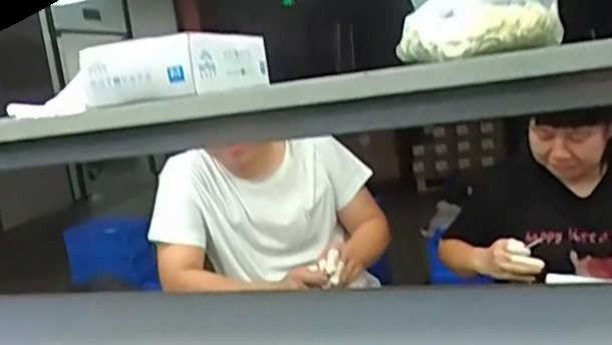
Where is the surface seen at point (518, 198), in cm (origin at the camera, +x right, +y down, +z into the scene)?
(47.9, 5.8, 141.9)

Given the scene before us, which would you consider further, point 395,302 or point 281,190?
point 281,190

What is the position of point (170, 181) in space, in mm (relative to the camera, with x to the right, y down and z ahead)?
(-293, 18, 1353)

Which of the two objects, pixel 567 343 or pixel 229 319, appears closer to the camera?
pixel 567 343

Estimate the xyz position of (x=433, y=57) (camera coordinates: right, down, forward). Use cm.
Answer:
(11.6, -10.4, 57.1)

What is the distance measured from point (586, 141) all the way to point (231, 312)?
796mm

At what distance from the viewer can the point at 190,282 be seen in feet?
4.269

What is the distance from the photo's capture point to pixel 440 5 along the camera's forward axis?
601 mm

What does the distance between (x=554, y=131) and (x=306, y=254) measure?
578 mm

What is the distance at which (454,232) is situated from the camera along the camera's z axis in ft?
5.271

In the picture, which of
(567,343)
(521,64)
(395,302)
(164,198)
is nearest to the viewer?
(521,64)

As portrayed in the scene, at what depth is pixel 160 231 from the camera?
4.481 ft

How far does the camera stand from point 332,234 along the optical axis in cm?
146.9

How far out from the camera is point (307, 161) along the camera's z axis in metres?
1.396

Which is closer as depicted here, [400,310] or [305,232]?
[400,310]

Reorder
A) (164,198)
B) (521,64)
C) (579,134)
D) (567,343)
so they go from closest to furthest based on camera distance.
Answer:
(521,64) → (567,343) → (579,134) → (164,198)

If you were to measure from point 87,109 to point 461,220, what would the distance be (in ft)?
3.721

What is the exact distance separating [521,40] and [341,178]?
2.915 ft

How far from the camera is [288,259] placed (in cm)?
139.8

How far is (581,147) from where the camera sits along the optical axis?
1206 millimetres

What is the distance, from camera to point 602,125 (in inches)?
46.31

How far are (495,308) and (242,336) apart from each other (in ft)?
0.981

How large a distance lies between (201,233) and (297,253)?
21.7cm
